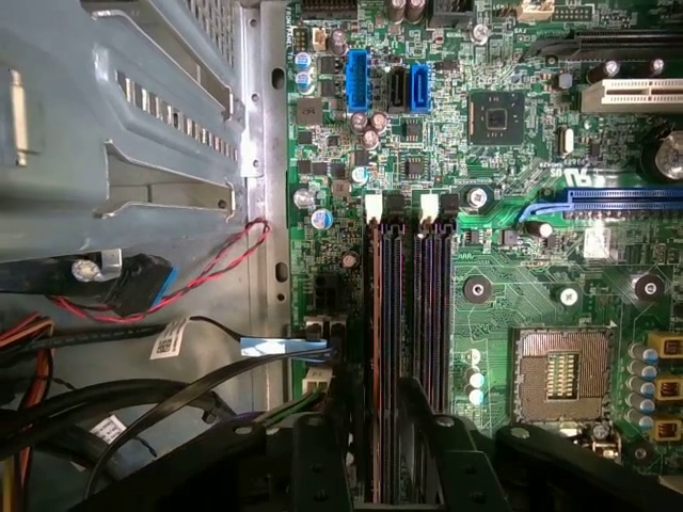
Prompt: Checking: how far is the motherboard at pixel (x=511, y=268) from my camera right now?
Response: About 7.1 inches.

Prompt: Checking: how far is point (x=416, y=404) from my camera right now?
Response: About 5.0 inches.

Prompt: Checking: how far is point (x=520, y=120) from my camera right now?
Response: About 6.8 inches.

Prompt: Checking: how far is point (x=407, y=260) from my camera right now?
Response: About 6.9 inches.

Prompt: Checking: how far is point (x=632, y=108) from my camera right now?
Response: About 6.5 inches.

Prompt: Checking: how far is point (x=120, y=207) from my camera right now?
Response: About 3.2 inches.

